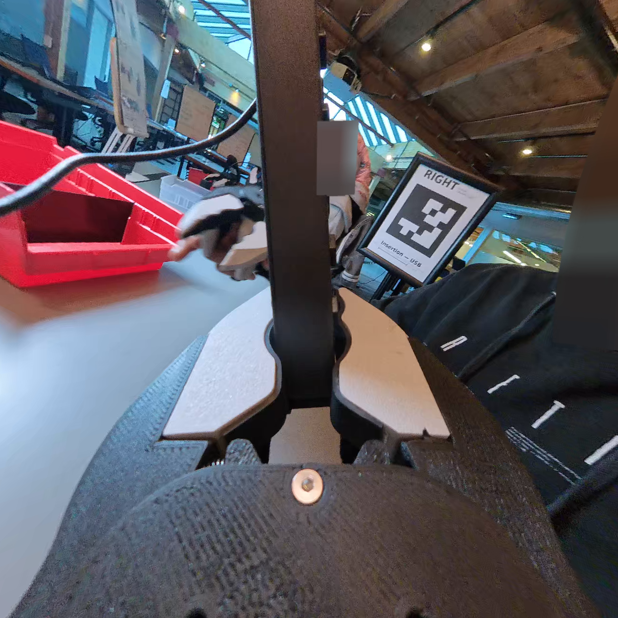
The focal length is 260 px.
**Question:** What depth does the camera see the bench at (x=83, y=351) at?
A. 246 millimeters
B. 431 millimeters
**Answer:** A.

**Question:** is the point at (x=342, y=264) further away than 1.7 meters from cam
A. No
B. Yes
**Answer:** A.

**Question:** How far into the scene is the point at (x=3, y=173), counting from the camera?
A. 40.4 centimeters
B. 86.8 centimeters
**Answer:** A.

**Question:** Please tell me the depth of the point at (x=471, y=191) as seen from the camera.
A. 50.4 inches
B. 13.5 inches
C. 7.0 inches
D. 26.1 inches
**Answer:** D.

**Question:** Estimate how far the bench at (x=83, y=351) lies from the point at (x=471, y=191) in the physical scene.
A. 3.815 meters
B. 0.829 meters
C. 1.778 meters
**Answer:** B.

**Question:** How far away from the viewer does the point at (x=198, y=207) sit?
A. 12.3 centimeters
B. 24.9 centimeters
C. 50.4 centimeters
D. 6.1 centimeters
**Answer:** B.

